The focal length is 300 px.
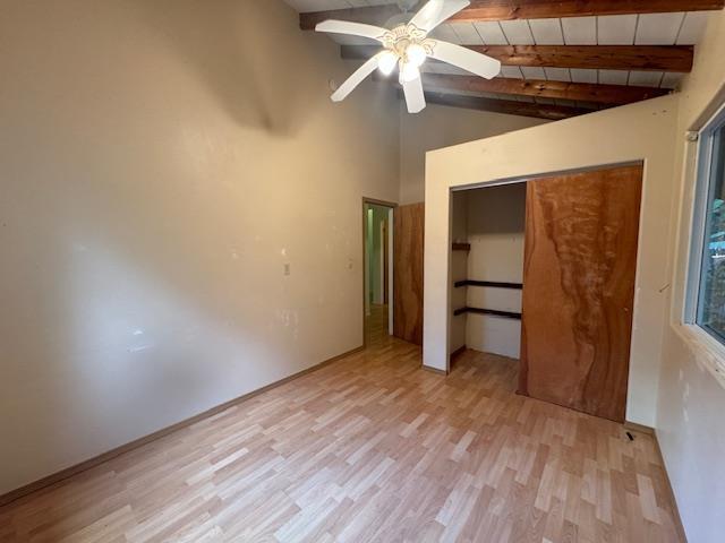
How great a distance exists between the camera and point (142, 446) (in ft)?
6.79

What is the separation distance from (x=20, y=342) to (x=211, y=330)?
3.35 feet

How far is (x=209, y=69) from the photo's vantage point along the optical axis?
2305 millimetres

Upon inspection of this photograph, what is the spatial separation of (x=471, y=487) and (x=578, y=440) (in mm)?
961

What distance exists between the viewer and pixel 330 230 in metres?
3.40

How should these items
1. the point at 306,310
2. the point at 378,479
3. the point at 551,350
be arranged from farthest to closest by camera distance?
the point at 306,310
the point at 551,350
the point at 378,479

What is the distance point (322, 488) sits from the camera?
1703mm

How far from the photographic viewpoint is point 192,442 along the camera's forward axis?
212cm

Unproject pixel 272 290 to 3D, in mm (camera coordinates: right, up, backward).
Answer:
(-849, -176, -2846)

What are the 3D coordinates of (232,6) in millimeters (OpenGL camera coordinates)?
(-1042, 2134, -2426)

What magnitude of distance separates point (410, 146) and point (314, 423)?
12.4 feet

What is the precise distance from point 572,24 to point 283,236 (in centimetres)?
255

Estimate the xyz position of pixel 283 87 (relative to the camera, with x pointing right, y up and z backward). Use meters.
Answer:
(-0.74, 1.73, -2.84)

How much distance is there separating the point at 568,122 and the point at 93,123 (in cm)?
321

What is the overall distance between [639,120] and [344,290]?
2907 mm

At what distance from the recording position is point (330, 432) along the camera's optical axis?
221cm

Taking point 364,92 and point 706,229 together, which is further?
point 364,92

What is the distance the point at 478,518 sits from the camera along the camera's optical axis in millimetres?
1495

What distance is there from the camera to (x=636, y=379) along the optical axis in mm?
2135

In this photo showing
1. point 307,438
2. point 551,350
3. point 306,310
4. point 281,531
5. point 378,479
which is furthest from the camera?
point 306,310

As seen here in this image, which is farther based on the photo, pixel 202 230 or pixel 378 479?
pixel 202 230

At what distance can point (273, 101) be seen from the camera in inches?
109

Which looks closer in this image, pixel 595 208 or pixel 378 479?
pixel 378 479
